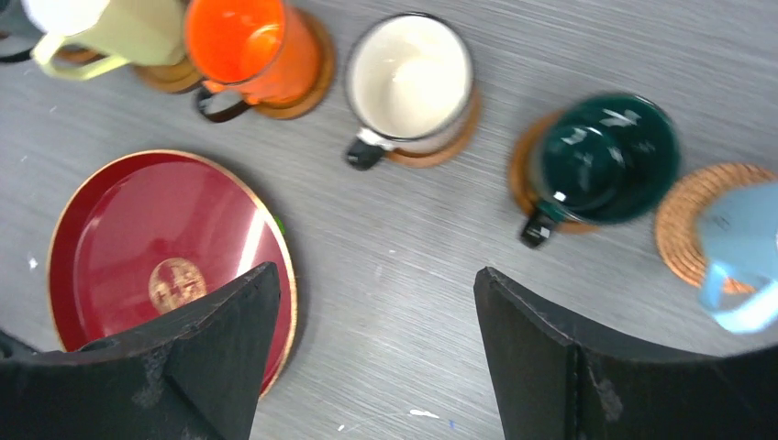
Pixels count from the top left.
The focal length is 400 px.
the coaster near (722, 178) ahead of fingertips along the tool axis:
15.6 cm.
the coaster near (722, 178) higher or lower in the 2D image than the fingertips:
Higher.
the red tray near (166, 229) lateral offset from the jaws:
Left 23.7 cm.
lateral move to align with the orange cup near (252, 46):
Left 11.7 cm.
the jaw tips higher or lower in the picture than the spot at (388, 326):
Higher.
